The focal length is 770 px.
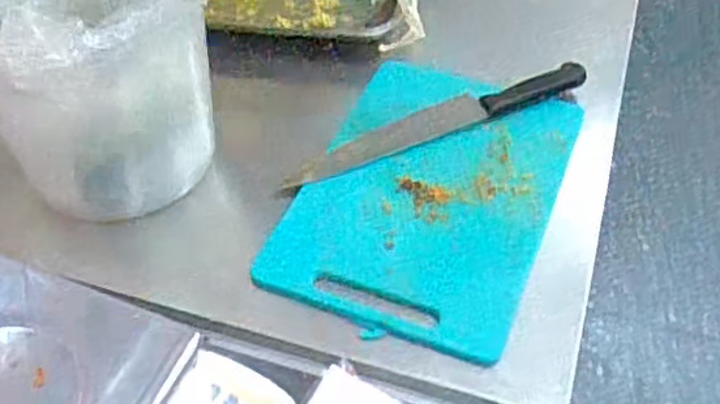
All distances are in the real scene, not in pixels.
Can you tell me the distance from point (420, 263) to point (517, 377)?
5.42 inches

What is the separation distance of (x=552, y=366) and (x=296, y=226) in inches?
10.66

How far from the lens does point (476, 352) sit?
26.06 inches

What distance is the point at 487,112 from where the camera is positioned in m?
0.85

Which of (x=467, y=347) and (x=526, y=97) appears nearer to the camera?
(x=467, y=347)

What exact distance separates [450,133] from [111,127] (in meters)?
0.35

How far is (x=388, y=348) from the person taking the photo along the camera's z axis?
0.68 metres

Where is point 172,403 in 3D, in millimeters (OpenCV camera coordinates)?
(-141, 152, 577)

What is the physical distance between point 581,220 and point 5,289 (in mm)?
529

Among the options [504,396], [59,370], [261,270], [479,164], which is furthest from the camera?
[479,164]

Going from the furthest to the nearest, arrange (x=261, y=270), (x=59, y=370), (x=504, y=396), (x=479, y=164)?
(x=479, y=164), (x=261, y=270), (x=504, y=396), (x=59, y=370)

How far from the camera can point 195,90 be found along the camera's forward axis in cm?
74.9

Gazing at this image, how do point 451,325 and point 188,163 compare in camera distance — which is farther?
point 188,163

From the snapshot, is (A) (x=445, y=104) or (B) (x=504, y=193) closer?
(B) (x=504, y=193)

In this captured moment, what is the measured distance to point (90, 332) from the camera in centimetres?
59.9

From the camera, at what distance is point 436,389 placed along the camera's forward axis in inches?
26.05

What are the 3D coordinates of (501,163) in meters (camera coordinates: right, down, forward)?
(0.148, -0.040, 0.799)

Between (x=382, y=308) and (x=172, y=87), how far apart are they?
28.1cm

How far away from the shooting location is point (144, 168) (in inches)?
29.60

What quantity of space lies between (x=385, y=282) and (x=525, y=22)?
15.79 inches

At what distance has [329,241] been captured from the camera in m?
0.74

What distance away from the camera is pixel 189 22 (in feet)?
2.21

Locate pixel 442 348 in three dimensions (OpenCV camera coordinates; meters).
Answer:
(0.072, 0.128, 0.669)
